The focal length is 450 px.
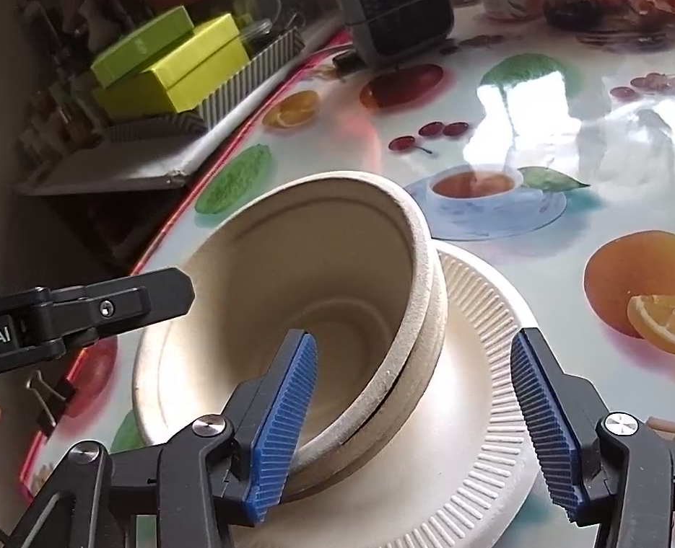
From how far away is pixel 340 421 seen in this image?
106 millimetres

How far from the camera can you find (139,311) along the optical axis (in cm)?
14.6

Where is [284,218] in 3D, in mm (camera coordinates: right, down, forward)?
(-24, -24, 195)

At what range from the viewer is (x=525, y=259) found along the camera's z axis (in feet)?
0.690

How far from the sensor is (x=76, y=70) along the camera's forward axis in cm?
80.2

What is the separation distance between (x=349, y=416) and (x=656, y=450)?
7.0 cm

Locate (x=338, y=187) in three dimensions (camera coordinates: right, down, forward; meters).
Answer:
(0.000, -0.035, 0.177)

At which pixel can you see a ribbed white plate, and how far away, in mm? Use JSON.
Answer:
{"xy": [468, 512], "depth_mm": 126}

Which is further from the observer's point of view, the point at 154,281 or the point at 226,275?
the point at 226,275

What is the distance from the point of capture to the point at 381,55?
0.409 metres

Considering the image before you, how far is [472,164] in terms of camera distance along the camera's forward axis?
0.899 feet

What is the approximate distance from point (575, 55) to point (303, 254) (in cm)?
30.8

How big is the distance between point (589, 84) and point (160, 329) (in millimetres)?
332

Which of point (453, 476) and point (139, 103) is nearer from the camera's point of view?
point (453, 476)

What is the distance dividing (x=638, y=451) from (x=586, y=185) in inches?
7.93

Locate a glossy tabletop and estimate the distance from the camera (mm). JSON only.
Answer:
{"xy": [663, 137], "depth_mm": 216}

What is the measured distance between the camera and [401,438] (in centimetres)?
16.7

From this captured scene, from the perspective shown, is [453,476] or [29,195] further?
[29,195]

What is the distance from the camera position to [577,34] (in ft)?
1.112
